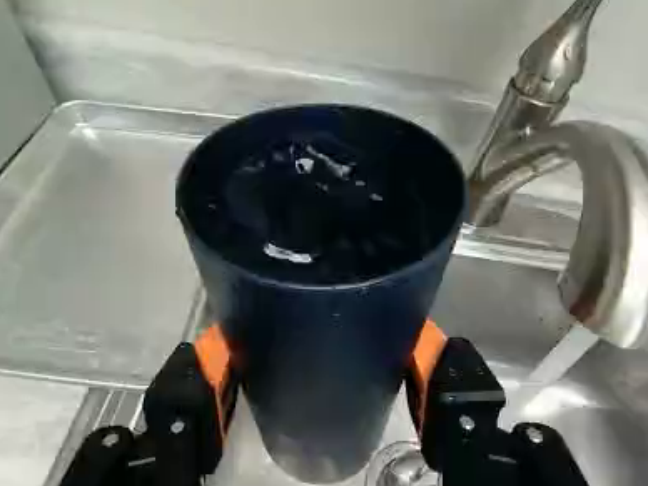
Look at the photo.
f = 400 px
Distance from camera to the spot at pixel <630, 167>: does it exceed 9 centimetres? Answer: Yes
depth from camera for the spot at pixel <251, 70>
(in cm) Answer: 43.8
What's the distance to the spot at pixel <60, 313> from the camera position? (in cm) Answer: 33.9
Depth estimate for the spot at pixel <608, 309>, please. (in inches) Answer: 7.1
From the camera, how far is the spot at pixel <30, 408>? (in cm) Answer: 29.6
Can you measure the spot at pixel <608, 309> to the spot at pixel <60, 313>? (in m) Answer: 0.390
